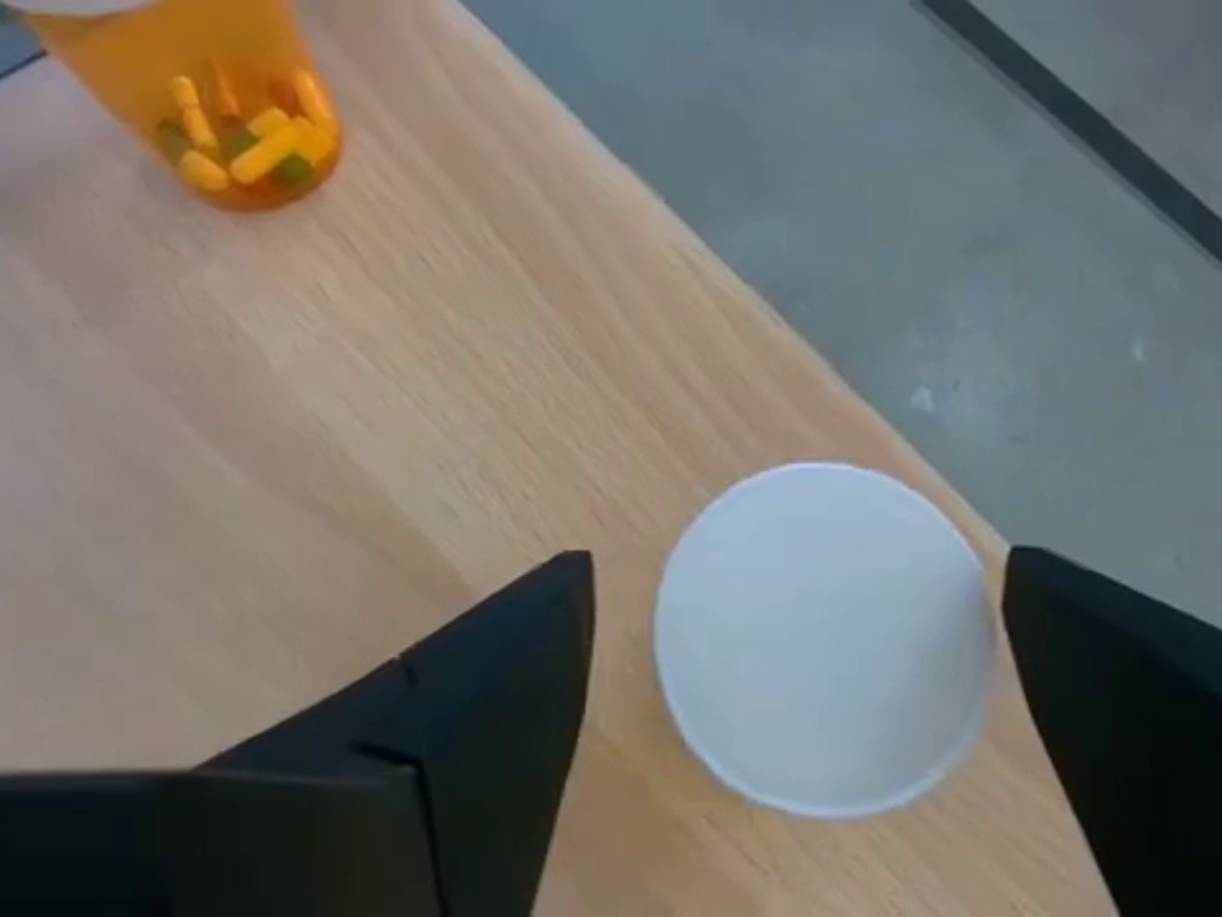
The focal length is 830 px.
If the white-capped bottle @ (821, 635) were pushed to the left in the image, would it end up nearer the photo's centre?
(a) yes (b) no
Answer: a
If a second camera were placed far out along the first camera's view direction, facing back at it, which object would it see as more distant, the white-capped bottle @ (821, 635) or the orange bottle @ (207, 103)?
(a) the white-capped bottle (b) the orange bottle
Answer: a
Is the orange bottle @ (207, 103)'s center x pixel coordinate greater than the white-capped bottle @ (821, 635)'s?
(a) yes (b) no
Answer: b
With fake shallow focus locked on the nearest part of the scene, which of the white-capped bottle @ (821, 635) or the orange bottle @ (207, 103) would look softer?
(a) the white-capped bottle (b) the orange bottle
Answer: b
